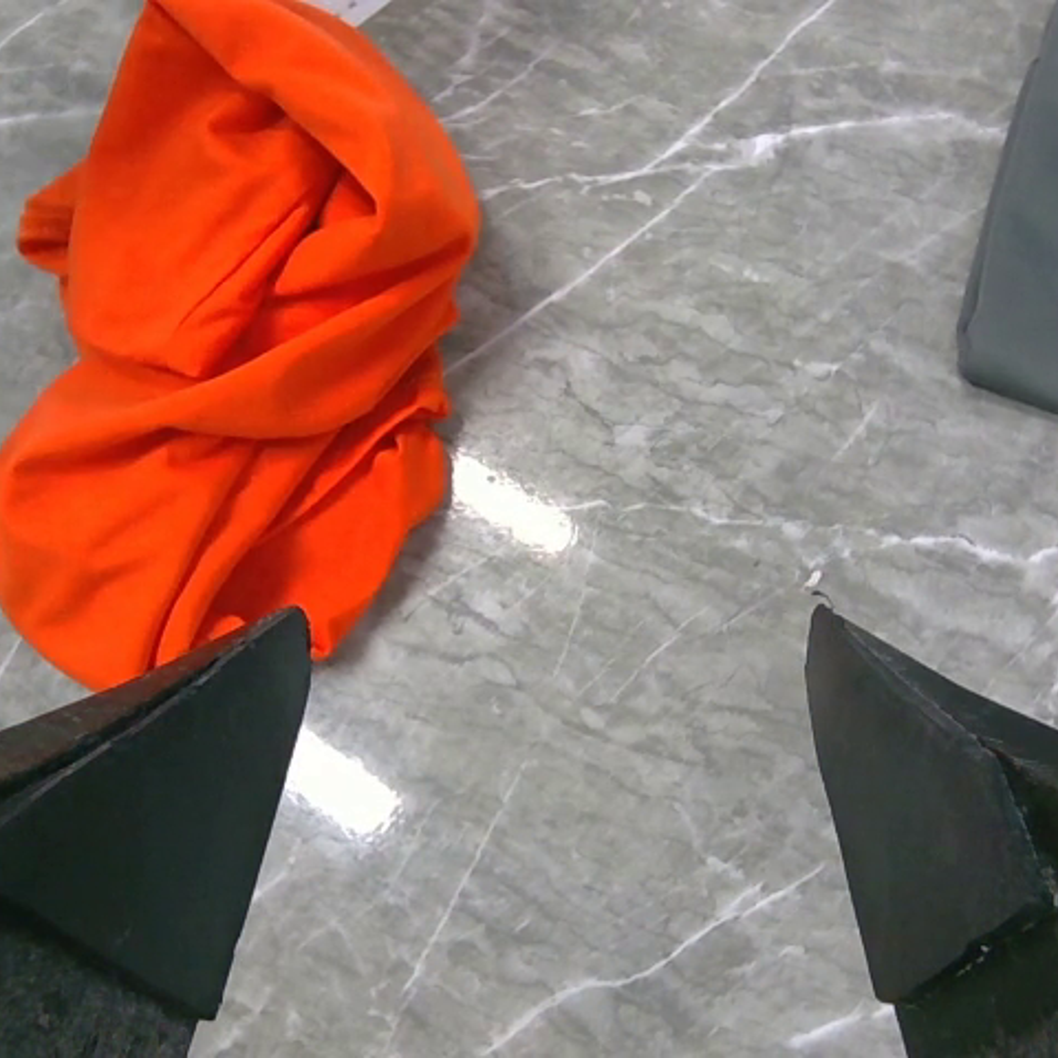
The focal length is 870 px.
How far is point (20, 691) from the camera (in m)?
0.342
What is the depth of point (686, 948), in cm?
29.4
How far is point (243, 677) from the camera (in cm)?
12.2
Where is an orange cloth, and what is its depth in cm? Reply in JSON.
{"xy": [254, 243], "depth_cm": 30.6}
